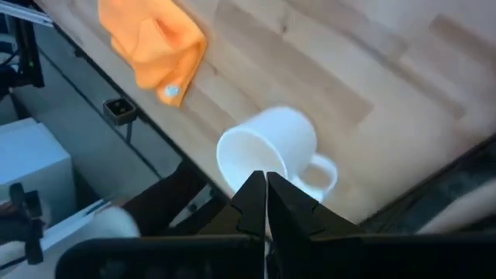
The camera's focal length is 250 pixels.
In the gripper's forward direction, the gap from the tips to the white mug measures twelve centimetres.
